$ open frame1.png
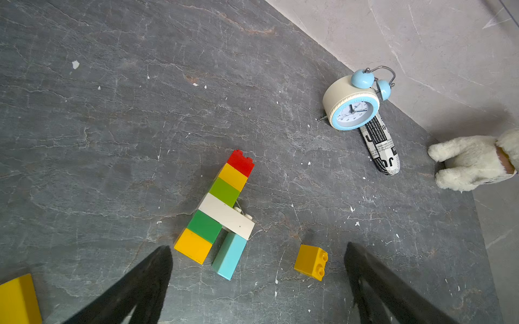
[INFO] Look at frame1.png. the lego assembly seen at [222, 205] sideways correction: 1.6 inches left
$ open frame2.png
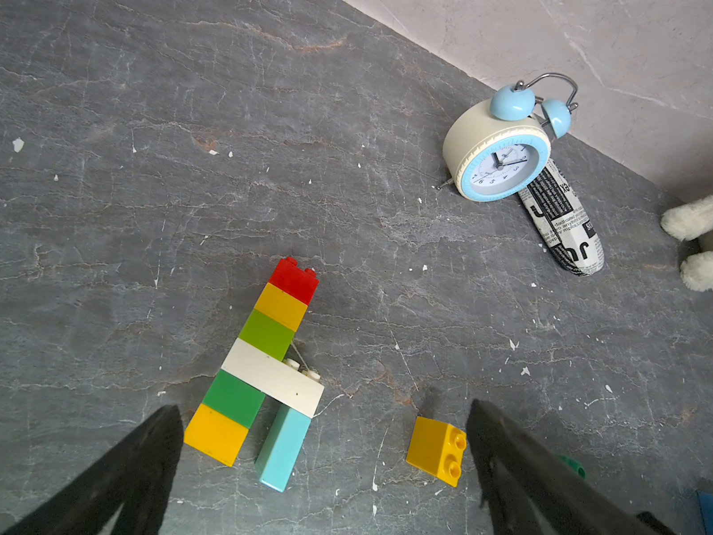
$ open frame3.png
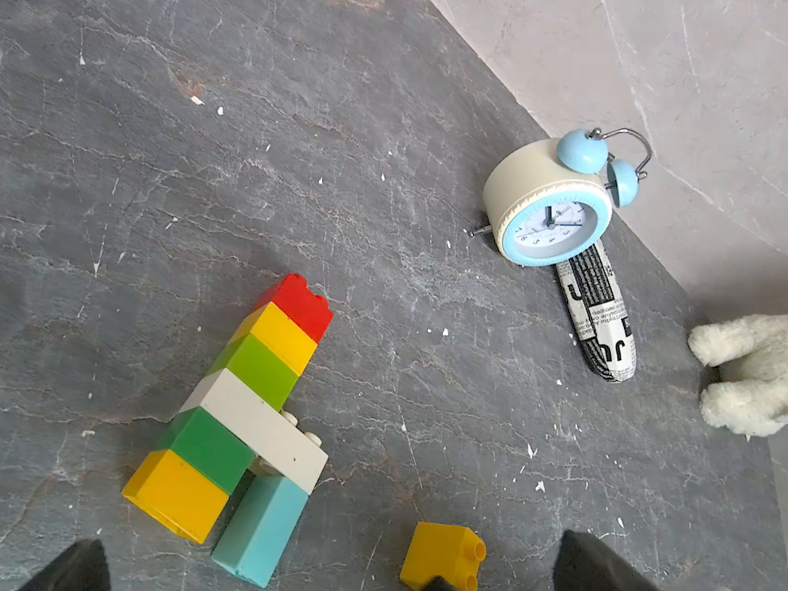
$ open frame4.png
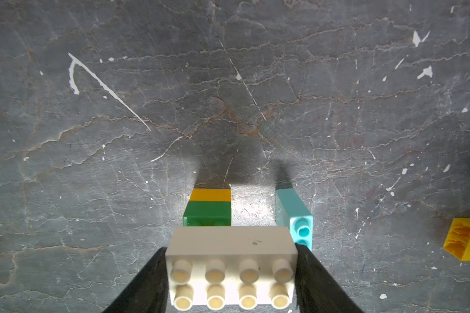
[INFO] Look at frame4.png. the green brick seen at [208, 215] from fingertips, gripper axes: 0.6 inches left, 0.1 inches up, 1.1 inches forward
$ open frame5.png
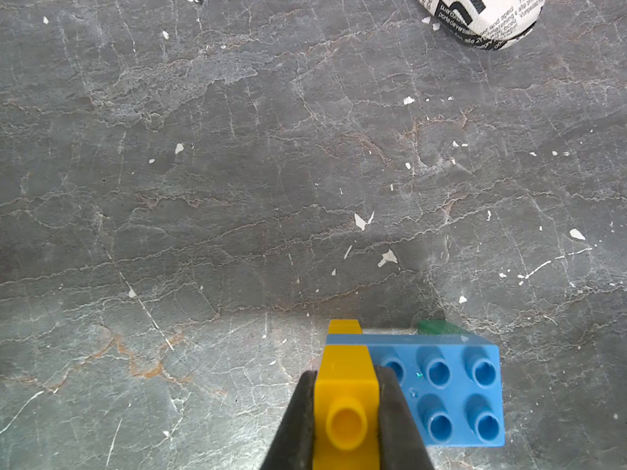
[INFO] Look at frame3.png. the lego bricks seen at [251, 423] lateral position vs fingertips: 1.4 inches left
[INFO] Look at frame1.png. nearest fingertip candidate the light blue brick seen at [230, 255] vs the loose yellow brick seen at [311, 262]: the light blue brick
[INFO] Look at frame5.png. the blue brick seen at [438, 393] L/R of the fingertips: right
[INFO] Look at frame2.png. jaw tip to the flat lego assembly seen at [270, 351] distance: 4.0 inches
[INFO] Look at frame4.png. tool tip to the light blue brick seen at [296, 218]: 1.9 inches
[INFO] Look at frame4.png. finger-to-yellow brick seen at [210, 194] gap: 2.2 inches
